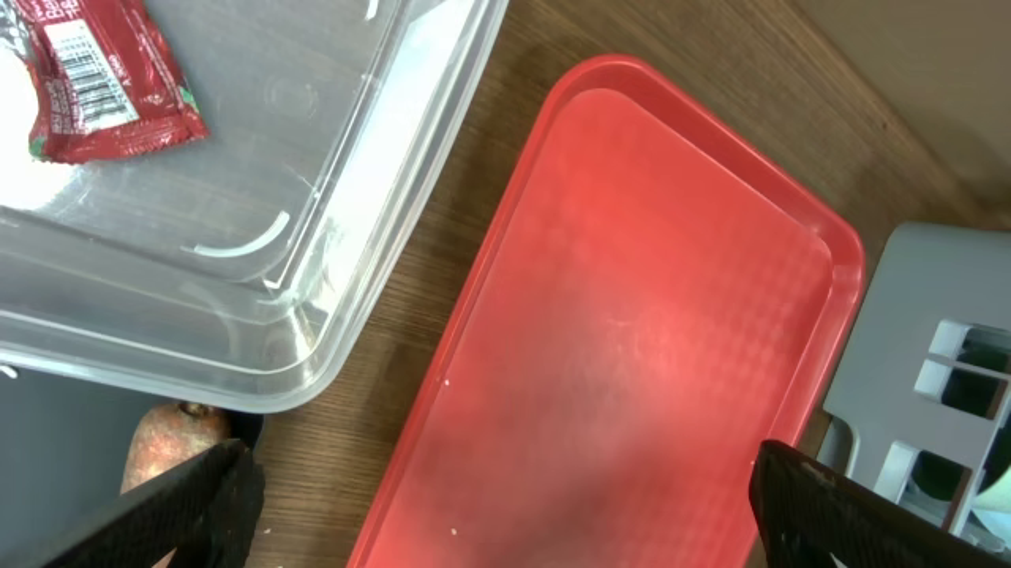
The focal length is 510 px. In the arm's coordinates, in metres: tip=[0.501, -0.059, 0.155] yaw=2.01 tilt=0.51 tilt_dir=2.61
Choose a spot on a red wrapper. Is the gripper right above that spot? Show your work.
Red wrapper: pixel (103, 79)
Where the gripper would land: (356, 299)
Offset right in the image ≈ -0.085 m
Offset up in the image ≈ 0.089 m
Image right, in the arm's axes = (cos(yaw), sin(yaw)) = (cos(2.01), sin(2.01)) = (-0.425, 0.905)
Image up, in the arm's axes = (-sin(yaw), cos(yaw)) = (-0.905, -0.425)
Move = offset right × image right + offset up × image up = -0.085 × (-0.425, 0.905) + 0.089 × (-0.905, -0.425) = (-0.044, -0.115) m
New position = tip + move = (0.501, -0.059) + (-0.044, -0.115) = (0.457, -0.174) m
Distance to move = √((-0.044)² + (-0.115)²) = 0.123 m
Lined up (within 0.02 m)? 0.123 ≥ 0.02, so no
